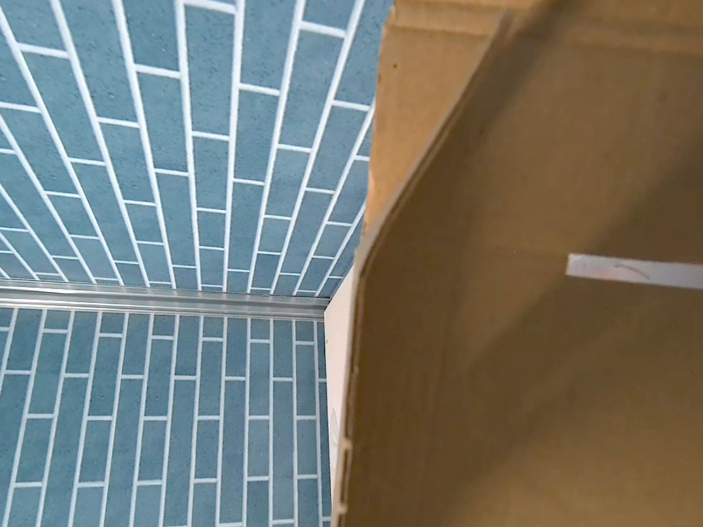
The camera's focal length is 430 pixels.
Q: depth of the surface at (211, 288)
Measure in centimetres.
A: Maybe 72.8 centimetres.
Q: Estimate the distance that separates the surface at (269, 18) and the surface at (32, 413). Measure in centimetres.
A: Just about 62.4 centimetres.
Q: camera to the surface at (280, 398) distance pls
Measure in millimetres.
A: It's about 719 millimetres away.
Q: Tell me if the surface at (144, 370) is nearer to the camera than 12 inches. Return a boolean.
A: false
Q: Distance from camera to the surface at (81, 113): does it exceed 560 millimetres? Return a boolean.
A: false
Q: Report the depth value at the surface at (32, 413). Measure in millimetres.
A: Looks like 600 millimetres.
